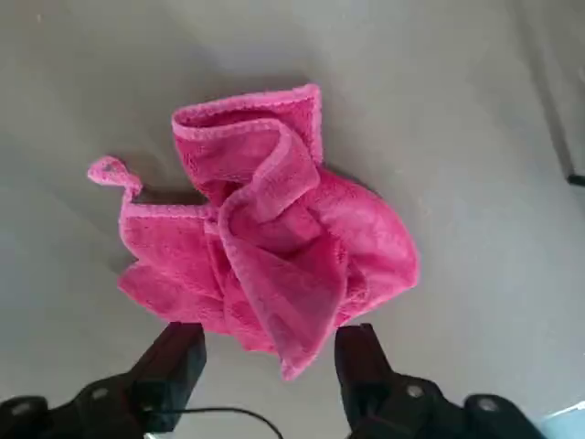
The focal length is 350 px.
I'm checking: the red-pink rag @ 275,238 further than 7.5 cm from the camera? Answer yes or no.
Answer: yes
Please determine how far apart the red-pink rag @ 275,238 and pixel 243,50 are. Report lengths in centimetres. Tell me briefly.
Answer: It comes to 8.4 cm.
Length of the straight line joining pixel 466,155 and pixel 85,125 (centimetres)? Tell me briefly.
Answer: Roughly 18.6 cm.
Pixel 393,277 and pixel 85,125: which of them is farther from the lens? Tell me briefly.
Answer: That would be pixel 393,277.
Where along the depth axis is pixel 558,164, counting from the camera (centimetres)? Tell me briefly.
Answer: It's 18.4 cm away.
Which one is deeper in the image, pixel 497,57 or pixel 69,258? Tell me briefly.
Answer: The farther one is pixel 69,258.
